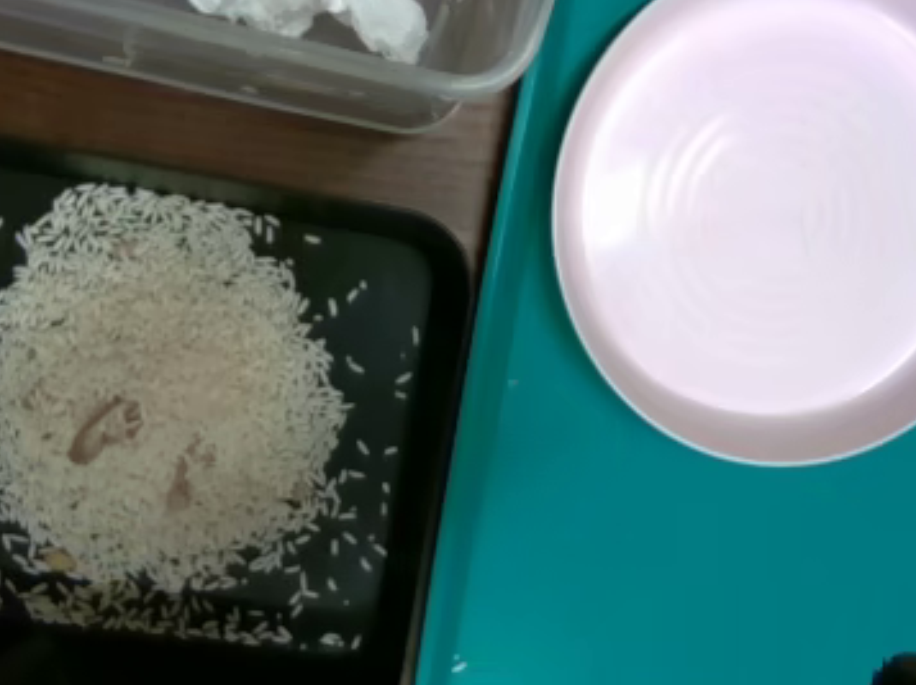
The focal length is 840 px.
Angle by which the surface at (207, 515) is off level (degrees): 4
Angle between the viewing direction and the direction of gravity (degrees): 9
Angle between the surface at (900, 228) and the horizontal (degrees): 1
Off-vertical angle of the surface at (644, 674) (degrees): 90
